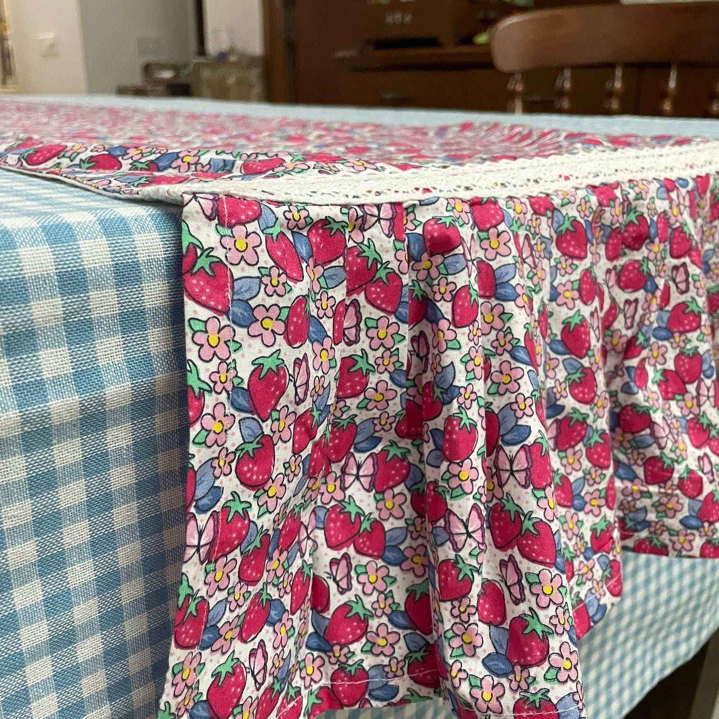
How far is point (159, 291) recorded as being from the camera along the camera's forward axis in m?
0.33

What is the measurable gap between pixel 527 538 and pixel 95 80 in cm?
398

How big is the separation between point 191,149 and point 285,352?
20cm

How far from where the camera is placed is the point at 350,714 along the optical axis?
570 millimetres

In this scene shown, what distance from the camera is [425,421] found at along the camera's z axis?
1.41 ft

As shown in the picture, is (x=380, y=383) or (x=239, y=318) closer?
(x=239, y=318)

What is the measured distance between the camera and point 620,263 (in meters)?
0.57

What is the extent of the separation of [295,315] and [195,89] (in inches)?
136

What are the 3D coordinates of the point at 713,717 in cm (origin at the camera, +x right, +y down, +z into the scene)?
(51, 51, 97)

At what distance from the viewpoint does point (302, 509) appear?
413 mm

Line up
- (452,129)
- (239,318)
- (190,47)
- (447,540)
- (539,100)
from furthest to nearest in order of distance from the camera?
(190,47) → (539,100) → (452,129) → (447,540) → (239,318)

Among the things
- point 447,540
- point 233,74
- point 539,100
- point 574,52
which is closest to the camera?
point 447,540

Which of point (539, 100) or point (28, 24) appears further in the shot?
point (28, 24)

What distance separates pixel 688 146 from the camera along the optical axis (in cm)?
67

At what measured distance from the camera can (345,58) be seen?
2.87 meters

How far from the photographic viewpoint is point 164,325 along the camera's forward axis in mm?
342

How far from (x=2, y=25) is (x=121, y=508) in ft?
14.3

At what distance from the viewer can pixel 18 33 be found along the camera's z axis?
3.81 meters

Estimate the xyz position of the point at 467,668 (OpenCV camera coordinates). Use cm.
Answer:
(7, 20, 43)

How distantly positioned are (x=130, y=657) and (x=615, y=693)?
0.66 metres

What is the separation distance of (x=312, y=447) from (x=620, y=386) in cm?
32

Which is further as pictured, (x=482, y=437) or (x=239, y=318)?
(x=482, y=437)

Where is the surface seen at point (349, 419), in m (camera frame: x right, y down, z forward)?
(-0.01, 0.04, 0.43)
